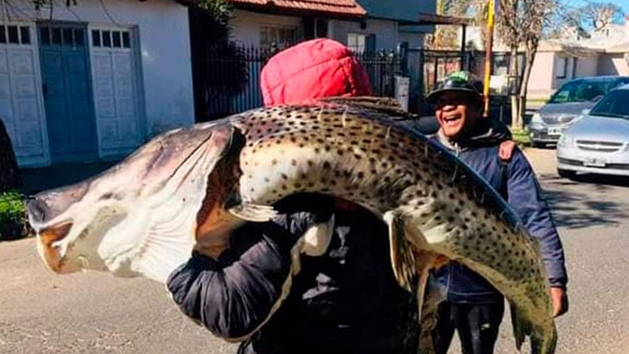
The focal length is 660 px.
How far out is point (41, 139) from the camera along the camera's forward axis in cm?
1091

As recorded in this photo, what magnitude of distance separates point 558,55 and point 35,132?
37404 mm

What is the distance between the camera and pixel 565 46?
123 ft

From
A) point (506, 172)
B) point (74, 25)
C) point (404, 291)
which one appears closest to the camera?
point (404, 291)

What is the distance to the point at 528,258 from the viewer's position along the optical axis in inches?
77.7

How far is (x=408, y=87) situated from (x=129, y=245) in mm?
16706

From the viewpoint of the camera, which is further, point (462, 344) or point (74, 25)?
point (74, 25)

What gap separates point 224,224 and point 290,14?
15143 millimetres

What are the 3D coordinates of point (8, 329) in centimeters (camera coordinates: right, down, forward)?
(-211, 105, 454)

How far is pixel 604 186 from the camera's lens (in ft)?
34.4

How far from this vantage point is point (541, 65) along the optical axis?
41.9m

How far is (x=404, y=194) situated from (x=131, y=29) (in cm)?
1160

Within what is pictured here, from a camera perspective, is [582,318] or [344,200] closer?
[344,200]

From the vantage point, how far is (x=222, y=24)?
45.0 feet

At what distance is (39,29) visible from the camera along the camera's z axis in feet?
35.6

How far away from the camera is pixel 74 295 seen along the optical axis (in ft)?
17.1

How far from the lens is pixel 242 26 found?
15429 mm

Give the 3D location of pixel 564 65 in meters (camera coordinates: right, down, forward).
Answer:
(16.48, -7.34, 43.56)

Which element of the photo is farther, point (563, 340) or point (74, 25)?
point (74, 25)

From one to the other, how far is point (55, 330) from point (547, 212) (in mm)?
3331

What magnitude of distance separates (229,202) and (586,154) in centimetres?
1021

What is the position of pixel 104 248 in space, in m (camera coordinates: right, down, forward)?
(-0.49, 0.17, 1.52)

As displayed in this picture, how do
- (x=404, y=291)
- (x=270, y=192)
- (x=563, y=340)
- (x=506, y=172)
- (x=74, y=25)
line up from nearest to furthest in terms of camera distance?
(x=270, y=192)
(x=404, y=291)
(x=506, y=172)
(x=563, y=340)
(x=74, y=25)
